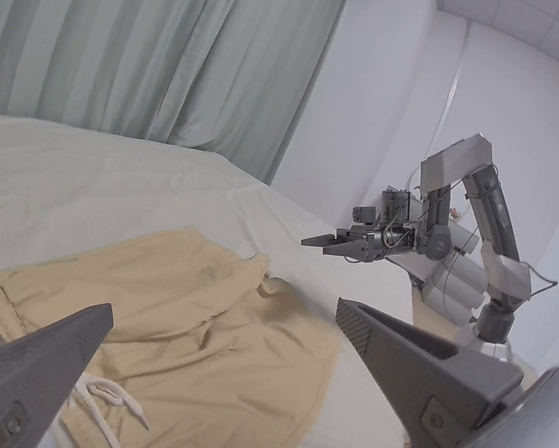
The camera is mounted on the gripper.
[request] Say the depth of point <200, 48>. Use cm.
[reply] 104.0
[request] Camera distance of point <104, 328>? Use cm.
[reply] 7.8
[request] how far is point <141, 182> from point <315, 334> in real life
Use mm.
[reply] 631
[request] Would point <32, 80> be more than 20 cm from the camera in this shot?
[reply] yes
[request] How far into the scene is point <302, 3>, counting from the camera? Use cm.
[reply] 140.9
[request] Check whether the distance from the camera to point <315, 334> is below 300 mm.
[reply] no
